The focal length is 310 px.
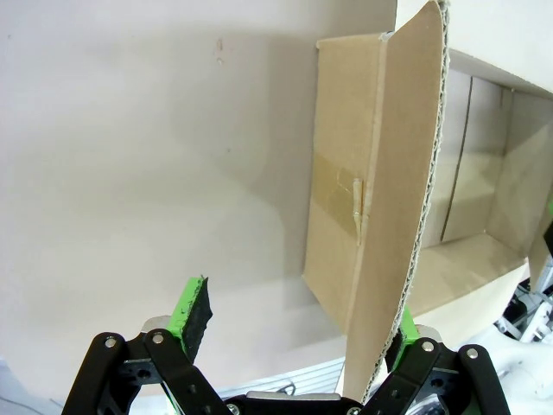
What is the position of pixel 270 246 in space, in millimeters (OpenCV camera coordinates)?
(-11, 21, 282)

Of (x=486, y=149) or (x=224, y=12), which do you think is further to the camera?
(x=486, y=149)

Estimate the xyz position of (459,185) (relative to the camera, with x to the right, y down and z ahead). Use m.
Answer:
(0.214, -0.047, 0.336)

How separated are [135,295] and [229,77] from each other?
196 mm

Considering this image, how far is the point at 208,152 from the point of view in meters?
0.230

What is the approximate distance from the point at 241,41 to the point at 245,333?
0.270 m

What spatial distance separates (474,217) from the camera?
0.370 metres

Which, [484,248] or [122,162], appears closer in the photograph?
[122,162]

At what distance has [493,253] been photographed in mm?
338

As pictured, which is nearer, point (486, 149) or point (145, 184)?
point (145, 184)

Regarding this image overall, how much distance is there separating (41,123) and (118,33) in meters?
0.085

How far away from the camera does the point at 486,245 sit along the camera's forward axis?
0.357m

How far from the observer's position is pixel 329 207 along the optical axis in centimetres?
23.5

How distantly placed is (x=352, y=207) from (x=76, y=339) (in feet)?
0.885

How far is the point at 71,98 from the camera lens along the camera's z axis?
173mm

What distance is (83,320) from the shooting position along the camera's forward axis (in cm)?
23.2

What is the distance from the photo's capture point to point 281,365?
34.9 cm

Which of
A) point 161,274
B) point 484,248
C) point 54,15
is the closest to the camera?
point 54,15

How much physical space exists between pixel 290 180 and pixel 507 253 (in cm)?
30.6

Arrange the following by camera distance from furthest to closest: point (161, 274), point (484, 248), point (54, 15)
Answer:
point (484, 248)
point (161, 274)
point (54, 15)

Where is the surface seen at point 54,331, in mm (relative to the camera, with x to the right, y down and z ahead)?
(-212, 100, 223)

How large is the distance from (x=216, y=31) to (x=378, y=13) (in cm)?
15.2

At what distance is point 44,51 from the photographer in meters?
0.150
